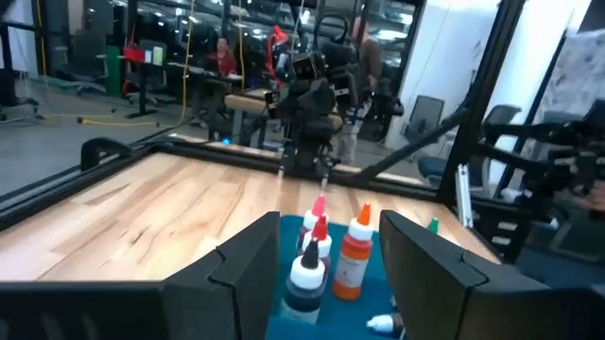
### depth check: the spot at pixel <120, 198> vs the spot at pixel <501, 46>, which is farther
the spot at pixel <501, 46>

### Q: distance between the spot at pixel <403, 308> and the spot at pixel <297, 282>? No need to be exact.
roughly 0.18 meters

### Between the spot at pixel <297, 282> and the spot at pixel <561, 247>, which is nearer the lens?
the spot at pixel <297, 282>

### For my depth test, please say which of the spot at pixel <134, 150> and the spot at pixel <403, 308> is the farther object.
the spot at pixel <134, 150>

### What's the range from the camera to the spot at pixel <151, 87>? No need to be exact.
roughly 4.00 meters

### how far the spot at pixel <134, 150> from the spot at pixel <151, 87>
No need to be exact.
roughly 3.87 meters

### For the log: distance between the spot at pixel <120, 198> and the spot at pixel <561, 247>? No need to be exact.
roughly 1.91 meters

